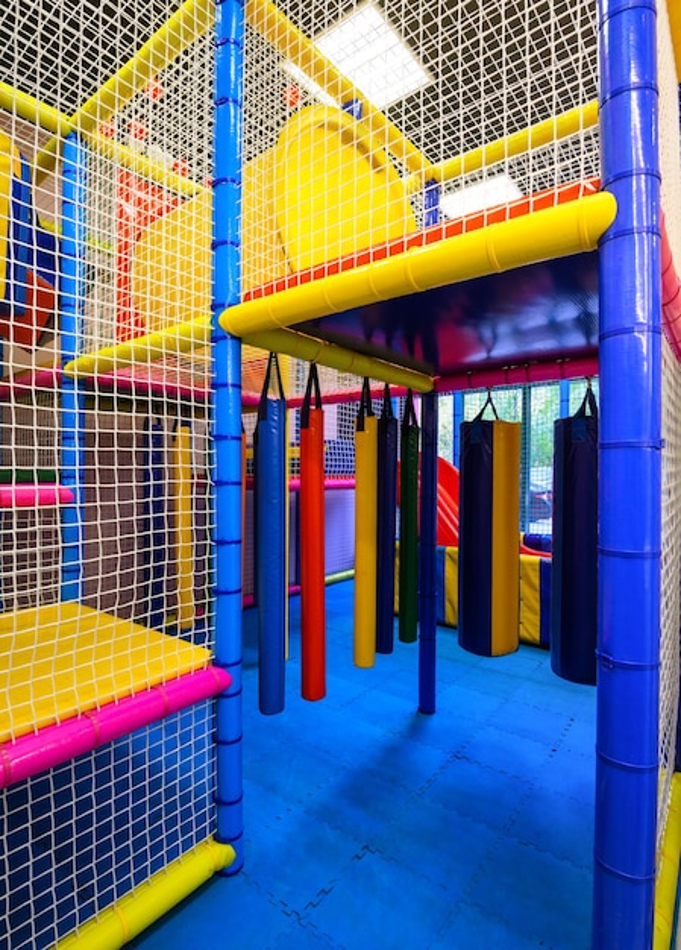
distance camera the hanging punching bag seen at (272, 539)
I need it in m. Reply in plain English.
Along the camera's viewing axis, the hanging punching bag seen at (272, 539) is 1.916 metres out.
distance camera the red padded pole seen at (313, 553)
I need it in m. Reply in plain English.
Along the camera's viewing axis, the red padded pole seen at (313, 553) is 1.965 metres out.
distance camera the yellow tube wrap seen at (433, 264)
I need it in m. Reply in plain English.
Along the camera's viewing axis, the yellow tube wrap seen at (433, 264) is 1.422 metres out.
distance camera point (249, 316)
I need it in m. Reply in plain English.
Along the camera's viewing axis, point (249, 316) is 1.795 metres out.
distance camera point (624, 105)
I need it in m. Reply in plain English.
Along the camera's viewing axis, point (624, 105) is 1.244 metres out.
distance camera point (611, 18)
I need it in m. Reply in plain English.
Along the camera's viewing axis, point (611, 18) is 1.268 metres out.
